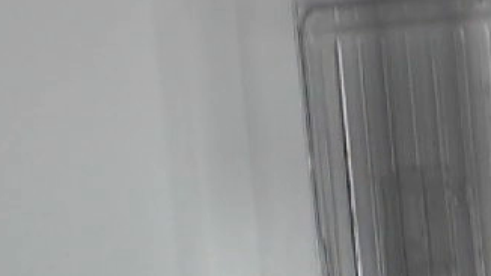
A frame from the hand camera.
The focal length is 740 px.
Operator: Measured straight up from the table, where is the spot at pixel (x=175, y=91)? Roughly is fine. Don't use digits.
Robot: zero centimetres
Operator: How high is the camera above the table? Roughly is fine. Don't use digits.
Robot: thirty-four centimetres
